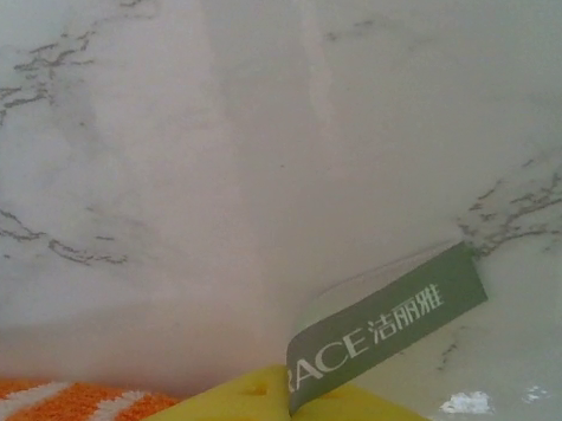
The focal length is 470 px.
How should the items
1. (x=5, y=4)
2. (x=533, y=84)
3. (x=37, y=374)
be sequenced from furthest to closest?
1. (x=37, y=374)
2. (x=5, y=4)
3. (x=533, y=84)

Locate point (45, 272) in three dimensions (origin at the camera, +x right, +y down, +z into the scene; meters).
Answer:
(-0.054, 0.014, 0.108)

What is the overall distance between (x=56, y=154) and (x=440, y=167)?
0.08 metres

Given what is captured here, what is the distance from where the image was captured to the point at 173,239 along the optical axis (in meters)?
0.10

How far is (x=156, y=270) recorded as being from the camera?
9.9 centimetres

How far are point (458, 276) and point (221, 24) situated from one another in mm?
60

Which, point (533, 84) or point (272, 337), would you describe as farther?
point (272, 337)

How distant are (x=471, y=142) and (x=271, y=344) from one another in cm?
5.5

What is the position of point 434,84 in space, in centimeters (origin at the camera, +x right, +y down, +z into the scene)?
(2.5, -2.0, 7.5)

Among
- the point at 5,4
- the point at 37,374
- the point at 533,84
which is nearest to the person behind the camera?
the point at 533,84

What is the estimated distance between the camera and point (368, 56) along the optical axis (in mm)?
76

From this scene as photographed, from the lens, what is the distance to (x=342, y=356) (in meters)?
0.08

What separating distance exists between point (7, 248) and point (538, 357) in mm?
115

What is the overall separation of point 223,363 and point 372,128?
59 mm

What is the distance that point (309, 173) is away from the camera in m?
0.08

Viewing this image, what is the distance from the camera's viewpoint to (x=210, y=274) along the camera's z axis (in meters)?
0.10

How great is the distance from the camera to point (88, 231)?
10.1cm

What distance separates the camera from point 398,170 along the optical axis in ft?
0.26

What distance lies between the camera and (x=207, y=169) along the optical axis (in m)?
0.09

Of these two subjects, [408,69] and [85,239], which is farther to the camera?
[85,239]

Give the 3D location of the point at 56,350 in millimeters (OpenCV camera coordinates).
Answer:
(-55, 34, 114)

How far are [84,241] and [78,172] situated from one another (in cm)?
1.6

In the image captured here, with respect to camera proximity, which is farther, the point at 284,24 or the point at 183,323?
the point at 183,323
